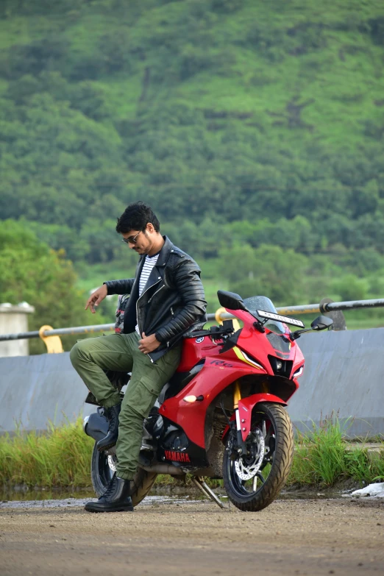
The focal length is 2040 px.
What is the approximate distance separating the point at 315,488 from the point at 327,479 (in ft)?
0.63

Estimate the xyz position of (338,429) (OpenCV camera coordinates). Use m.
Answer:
(1.09, 1.06, 15.22)

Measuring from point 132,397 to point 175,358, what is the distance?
0.41m

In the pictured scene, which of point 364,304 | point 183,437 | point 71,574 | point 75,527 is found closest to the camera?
point 71,574

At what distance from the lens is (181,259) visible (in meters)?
13.6

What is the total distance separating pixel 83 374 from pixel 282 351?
7.24ft

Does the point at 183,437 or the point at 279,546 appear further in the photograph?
the point at 183,437

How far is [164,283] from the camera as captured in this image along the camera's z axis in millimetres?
13539

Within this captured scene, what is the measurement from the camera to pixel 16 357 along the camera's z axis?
2281cm

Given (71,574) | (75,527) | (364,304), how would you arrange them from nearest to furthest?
1. (71,574)
2. (75,527)
3. (364,304)

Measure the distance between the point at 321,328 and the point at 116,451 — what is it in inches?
65.0

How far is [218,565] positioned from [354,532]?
5.83ft

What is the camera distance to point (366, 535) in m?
9.65

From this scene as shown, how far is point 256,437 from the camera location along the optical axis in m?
12.3

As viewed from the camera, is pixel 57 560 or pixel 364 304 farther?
pixel 364 304

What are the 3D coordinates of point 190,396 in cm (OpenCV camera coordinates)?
(-1, 68, 1279)

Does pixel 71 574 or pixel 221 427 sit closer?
pixel 71 574

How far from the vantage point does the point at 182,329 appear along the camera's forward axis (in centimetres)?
1330

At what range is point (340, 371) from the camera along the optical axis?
1677 centimetres

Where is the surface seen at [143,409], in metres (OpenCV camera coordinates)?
(-0.32, 0.80, 13.42)

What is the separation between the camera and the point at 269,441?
12.2 metres

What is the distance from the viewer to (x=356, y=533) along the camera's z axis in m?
9.83

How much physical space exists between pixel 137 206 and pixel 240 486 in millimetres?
2464
